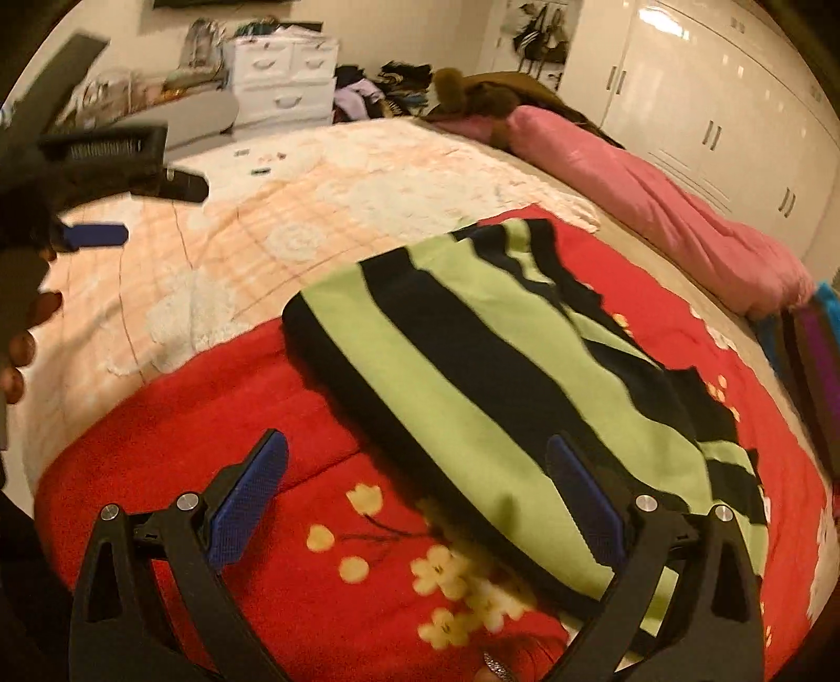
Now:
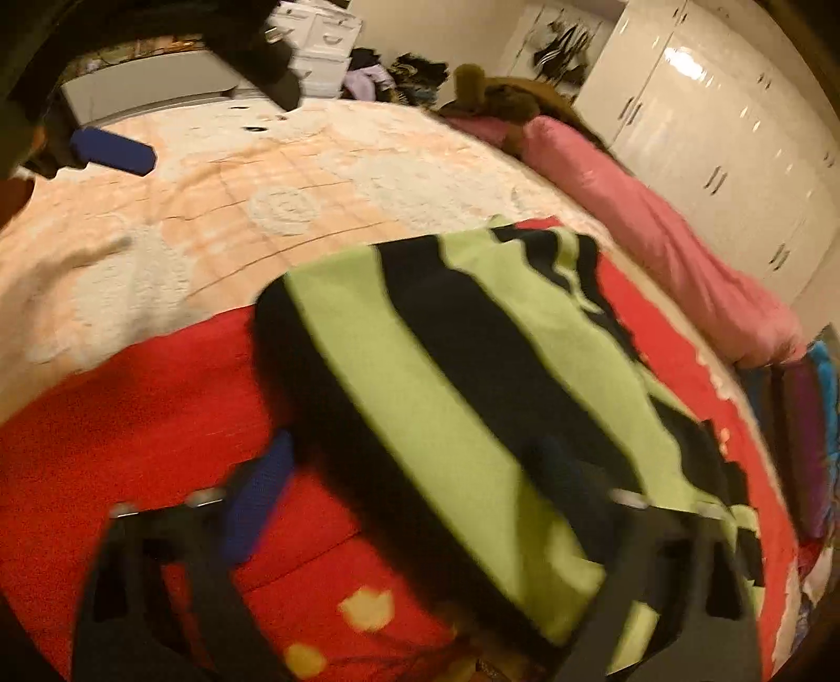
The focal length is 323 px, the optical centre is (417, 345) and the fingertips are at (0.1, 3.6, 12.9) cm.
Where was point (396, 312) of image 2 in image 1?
[379, 308]
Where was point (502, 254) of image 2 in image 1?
[454, 251]
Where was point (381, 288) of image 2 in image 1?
[366, 292]
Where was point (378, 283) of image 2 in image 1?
[364, 289]
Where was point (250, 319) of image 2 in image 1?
[281, 324]
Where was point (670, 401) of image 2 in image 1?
[630, 352]
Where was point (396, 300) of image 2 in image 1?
[376, 299]
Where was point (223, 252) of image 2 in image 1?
[255, 281]
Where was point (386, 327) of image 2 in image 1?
[376, 320]
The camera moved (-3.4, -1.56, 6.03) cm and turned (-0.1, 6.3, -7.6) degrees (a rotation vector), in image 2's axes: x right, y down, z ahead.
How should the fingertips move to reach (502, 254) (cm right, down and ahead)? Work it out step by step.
Match in image 1: (454, 251)
Lens distortion: small
Without the rotation = (454, 251) rotated by (0.1, -6.3, 7.6) degrees = (430, 255)
Disparity in x = 430 − 502 = -72 px
Pixels from centre = 430 − 417 = 13 px
Depth = (focal length × move right − pixels from centre × move ahead) / disparity = (323 × (-3.4) − 13 × 6.03) / (-72) = (-1098.2 − 78.39) / (-72) = -1176.59 / (-72) = 16.3 cm
Right of the camera ≈ 4.6 cm
Down from the camera ≈ -4.9 cm
Offset = (right, down, depth) − fingertips = (4.6, -4.9, 16.3) − (0.1, 3.6, 12.9) = (4.5, -8.5, 3.4) cm
If I closed now, would that point be between the fingertips? no
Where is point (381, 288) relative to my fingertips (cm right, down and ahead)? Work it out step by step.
Match in image 1: (366, 292)
Lens distortion: small
Without the rotation = (366, 292) rotated by (0.1, -6.3, 7.6) degrees = (337, 281)
Disparity in x = 337 − 381 = -44 px
Pixels from centre = 337 − 417 = -80 px
Depth = (focal length × move right − pixels from centre × move ahead) / disparity = (323 × (-3.4) − (-80) × 6.03) / (-44) = (-1098.2 − (-482.4)) / (-44) = -615.8 / (-44) = 14.0 cm
Right of the camera = (x − centre x) × depth / focal length = (381 − 417) × 14.0 / 323 = -1.6 cm
Down from the camera = (y − centre y) × depth / focal length = (288 − 345) × 14.0 / 323 = -2.5 cm
Offset = (right, down, depth) − fingertips = (-1.6, -2.5, 14.0) − (0.1, 3.6, 12.9) = (-1.7, -6.1, 1.1) cm
If I closed now, would that point be between the fingertips? no
